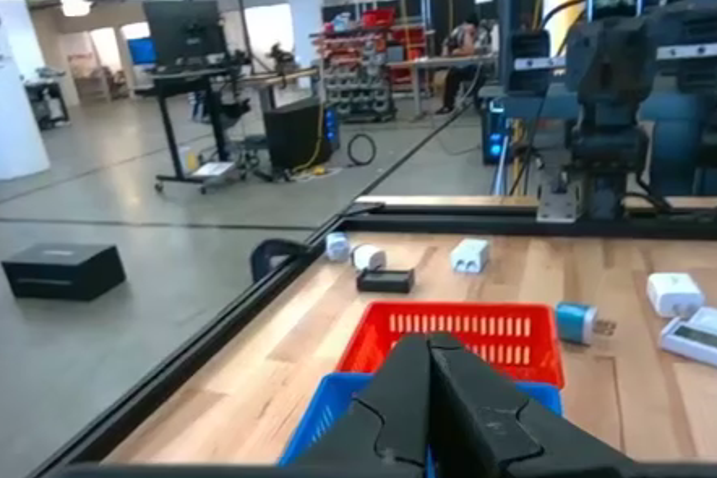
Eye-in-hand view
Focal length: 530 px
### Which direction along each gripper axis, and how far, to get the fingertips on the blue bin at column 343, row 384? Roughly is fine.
Left by 3 cm, down by 14 cm, forward by 21 cm

